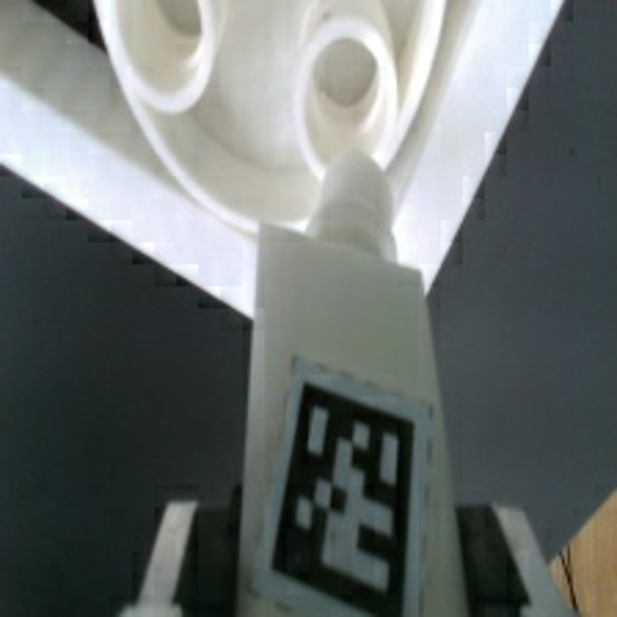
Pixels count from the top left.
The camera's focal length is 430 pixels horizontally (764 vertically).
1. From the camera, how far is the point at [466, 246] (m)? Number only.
0.19
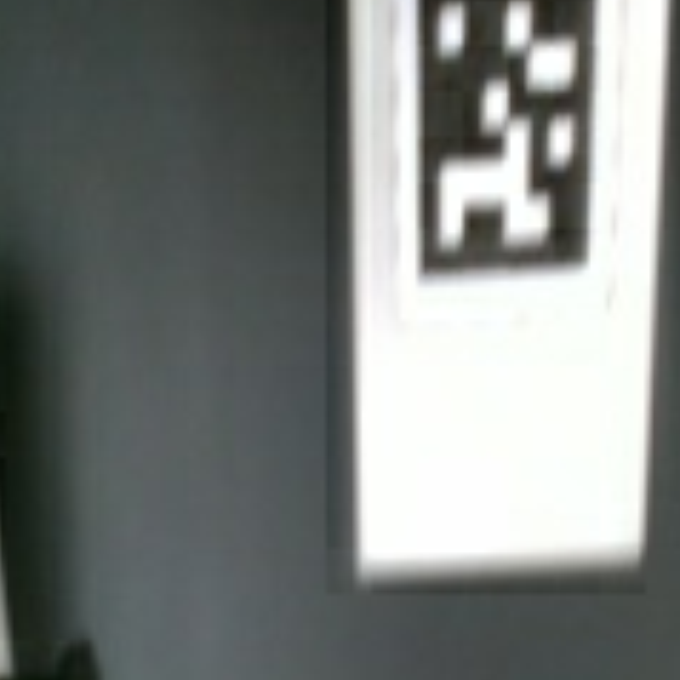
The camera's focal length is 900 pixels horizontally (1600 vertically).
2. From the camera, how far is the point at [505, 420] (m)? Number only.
0.11
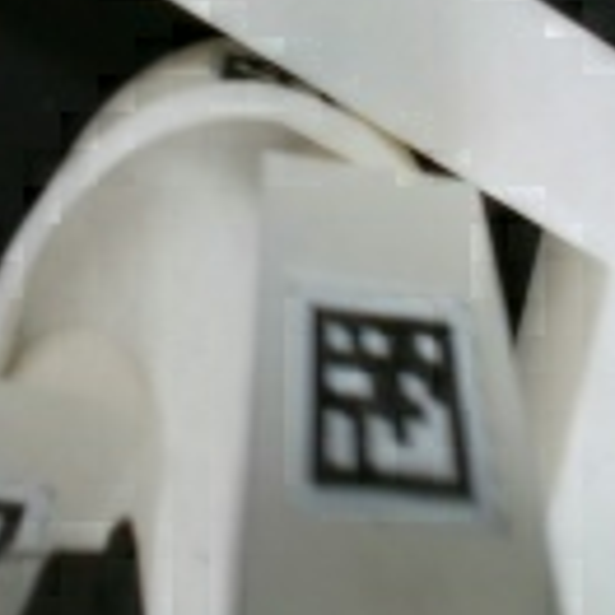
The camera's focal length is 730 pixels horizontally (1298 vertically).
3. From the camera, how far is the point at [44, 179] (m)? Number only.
0.15
